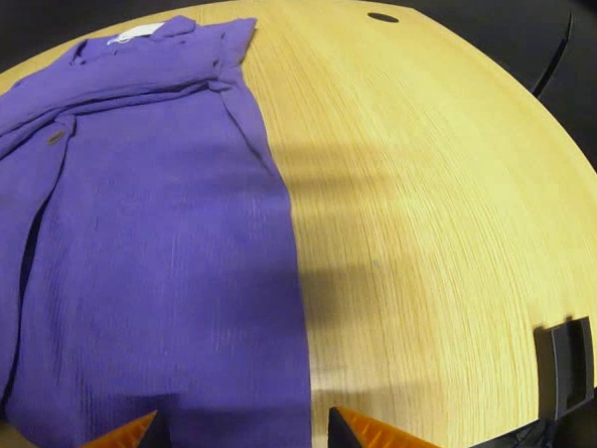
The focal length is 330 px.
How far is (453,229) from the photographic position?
8.14 inches

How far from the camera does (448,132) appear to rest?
26.6cm

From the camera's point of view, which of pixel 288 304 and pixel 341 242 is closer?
pixel 288 304

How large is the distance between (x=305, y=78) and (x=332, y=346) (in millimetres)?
276

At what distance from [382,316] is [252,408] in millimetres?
90

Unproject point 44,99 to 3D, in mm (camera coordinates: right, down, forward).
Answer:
(-278, -189, 267)

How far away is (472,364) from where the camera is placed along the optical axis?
0.158 metres

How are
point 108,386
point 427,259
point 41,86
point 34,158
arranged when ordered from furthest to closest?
point 41,86, point 34,158, point 427,259, point 108,386

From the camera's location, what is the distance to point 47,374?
0.125 m

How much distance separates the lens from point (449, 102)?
0.296 meters

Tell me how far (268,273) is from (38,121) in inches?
11.51

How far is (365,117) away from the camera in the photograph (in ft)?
0.869

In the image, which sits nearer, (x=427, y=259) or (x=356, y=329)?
(x=356, y=329)

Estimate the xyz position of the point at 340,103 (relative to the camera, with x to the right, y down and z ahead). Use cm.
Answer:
(4.2, -12.5, 27.4)

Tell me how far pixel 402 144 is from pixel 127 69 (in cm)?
30.1

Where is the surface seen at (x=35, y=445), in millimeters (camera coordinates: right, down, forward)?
(-157, 148, 101)

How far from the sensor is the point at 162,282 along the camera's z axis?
0.167 m

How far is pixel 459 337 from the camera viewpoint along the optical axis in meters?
0.166

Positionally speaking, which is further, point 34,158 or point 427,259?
point 34,158

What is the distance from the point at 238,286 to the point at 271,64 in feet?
0.899

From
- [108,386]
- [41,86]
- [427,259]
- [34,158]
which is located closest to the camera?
[108,386]

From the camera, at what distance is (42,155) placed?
0.706ft

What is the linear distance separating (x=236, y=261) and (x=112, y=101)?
228 millimetres
